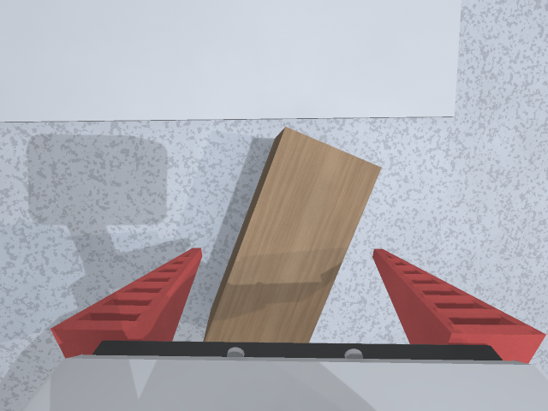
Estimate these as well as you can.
**Give the along-axis distance from the fingertip plane to the spot at pixel (406, 66). Use a full sentence.**
The axial distance from the jaws to the spot at pixel (406, 66) is 8.2cm.

**Sideways, where's the block compared to the fingertips? Use a full sentence.**
The off-center distance of the block from the gripper centerline is 0.2cm to the right.

**What is the distance that the fingertips are from the spot at pixel (416, 100)? Use a full sentence.**
The spot at pixel (416, 100) is located 14.2cm from the end effector's fingertips.

**Along the line the hand is pointing, how far ahead of the fingertips does the spot at pixel (63, 294) lie? Use a full sentence.**
Measured along the approach axis, the fingertips are short of the spot at pixel (63, 294) by 1.1cm.

**How far do the fingertips need to slide left or right to match up with the spot at pixel (406, 66)? Use a full sentence.**
Taken left-right from the claw, the spot at pixel (406, 66) is located 8.3cm to the right.

